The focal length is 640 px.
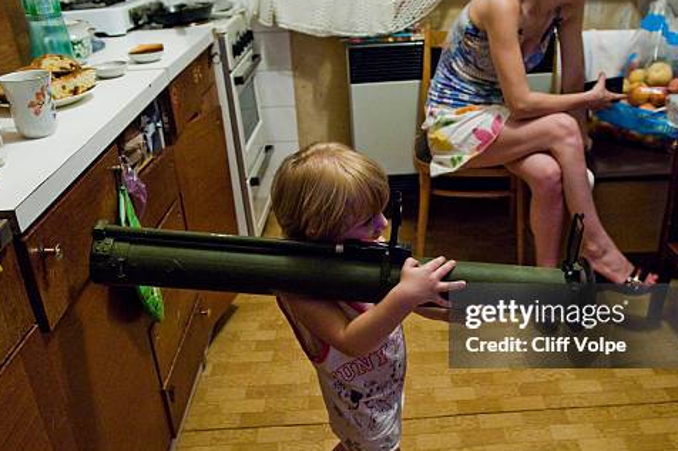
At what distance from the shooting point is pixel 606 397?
170cm

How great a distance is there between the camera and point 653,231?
218 cm

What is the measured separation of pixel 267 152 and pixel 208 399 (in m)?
1.20

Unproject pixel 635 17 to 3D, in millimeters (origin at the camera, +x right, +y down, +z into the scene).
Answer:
(1204, -843, 2539)

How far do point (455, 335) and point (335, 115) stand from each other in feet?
4.05

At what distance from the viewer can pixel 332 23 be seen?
2.44 m

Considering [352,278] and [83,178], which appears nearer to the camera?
[352,278]

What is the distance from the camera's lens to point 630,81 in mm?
2163

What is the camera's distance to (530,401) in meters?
1.70

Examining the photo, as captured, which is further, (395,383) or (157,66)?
(157,66)

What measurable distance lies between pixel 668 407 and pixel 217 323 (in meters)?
1.37

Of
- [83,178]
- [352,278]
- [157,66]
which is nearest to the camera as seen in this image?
[352,278]

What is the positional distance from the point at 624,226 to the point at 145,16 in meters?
1.76

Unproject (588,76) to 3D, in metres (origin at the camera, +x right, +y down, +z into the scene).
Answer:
(0.90, -0.54, 2.25)

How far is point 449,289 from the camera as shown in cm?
88

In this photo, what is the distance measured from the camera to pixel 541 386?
1.76 meters

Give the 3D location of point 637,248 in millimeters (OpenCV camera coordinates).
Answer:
(1058, 81, 2216)

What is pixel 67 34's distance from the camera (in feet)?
5.22

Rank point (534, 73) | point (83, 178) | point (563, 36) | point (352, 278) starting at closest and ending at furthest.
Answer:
1. point (352, 278)
2. point (83, 178)
3. point (563, 36)
4. point (534, 73)

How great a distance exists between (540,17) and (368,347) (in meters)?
1.36

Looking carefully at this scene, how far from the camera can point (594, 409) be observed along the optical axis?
1663mm

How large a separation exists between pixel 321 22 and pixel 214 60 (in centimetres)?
59

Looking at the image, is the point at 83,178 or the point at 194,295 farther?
the point at 194,295
